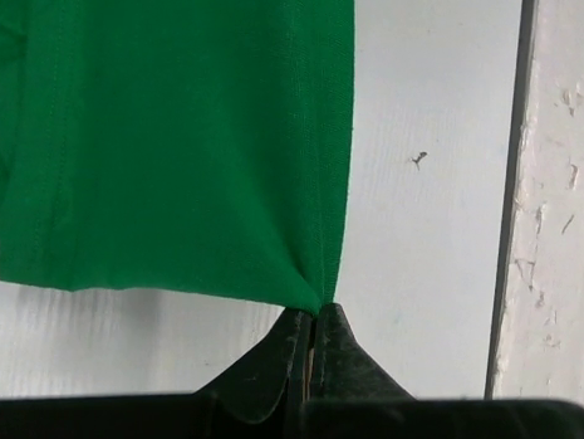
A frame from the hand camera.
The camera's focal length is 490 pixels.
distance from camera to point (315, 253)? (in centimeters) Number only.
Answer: 15
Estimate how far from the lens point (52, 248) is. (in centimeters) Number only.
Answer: 24
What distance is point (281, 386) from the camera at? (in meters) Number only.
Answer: 0.08
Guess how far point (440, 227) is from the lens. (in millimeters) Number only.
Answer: 321
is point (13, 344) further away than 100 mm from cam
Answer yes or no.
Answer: yes
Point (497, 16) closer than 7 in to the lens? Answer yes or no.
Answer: no
